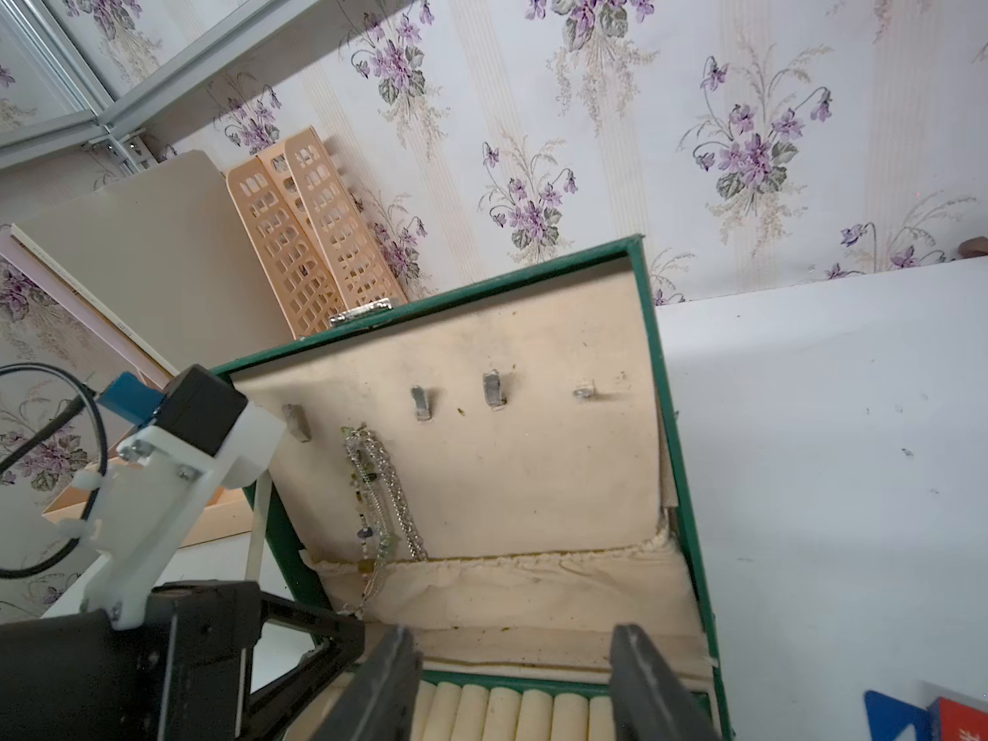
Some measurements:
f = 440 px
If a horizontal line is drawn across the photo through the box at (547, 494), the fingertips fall below it.
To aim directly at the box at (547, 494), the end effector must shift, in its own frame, down.
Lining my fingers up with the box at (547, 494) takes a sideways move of 0.019 m to the right.
